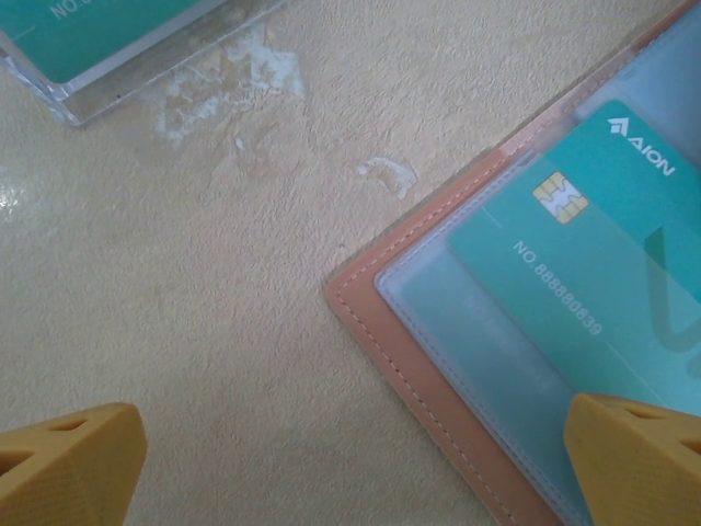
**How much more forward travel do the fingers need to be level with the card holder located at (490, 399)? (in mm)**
5

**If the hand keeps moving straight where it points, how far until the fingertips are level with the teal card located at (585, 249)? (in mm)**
21

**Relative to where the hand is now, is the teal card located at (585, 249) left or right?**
right

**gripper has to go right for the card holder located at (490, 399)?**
Yep

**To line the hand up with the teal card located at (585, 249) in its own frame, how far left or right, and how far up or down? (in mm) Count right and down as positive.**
55, -31

